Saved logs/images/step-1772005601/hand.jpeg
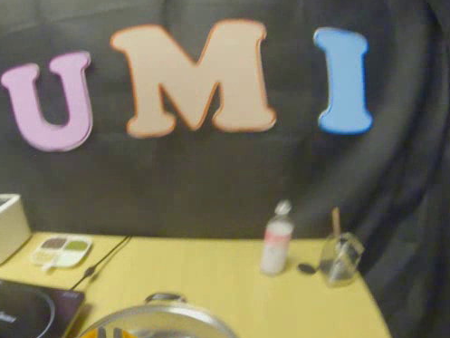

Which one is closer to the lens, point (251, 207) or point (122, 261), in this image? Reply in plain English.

Closer: point (122, 261)

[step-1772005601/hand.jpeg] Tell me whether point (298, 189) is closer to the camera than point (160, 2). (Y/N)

N

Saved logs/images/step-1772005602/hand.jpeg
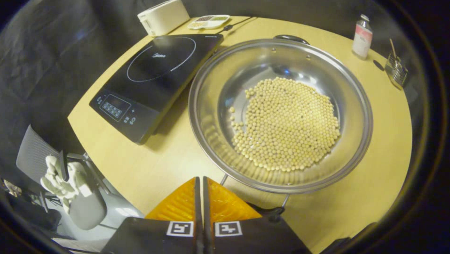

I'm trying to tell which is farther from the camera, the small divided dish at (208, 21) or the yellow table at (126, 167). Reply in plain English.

The more distant is the small divided dish.

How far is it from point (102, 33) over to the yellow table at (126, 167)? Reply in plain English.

0.842 m

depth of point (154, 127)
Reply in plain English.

About 0.197 m from the camera.

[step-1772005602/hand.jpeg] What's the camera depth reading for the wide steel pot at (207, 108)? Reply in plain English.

I'd estimate 0.204 m.

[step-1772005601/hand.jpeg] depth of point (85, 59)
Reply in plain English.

Its depth is about 0.641 m.

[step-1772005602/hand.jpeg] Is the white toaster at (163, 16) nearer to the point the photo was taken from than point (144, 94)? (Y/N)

N

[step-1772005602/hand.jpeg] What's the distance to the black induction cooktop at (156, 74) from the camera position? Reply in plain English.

It's 0.245 m away.

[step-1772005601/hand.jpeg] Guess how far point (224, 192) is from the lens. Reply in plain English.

Depth: 0.773 m.

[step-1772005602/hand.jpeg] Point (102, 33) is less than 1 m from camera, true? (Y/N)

Y

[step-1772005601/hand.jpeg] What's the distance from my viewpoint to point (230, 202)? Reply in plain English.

Approximately 0.783 m.

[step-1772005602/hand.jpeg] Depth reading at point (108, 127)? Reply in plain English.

Maybe 0.254 m.

